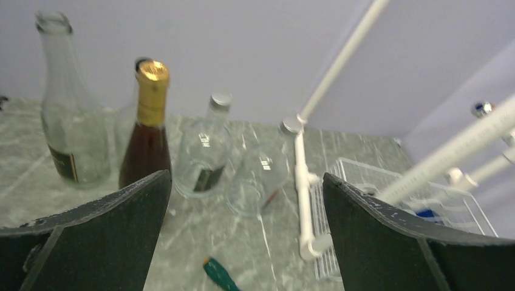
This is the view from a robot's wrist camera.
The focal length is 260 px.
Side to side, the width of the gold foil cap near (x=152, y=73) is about 2.7 centimeters.
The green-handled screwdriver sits 43.4 centimeters from the camera.
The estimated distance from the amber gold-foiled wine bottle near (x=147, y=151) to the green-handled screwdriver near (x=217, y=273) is 24.6 centimeters.
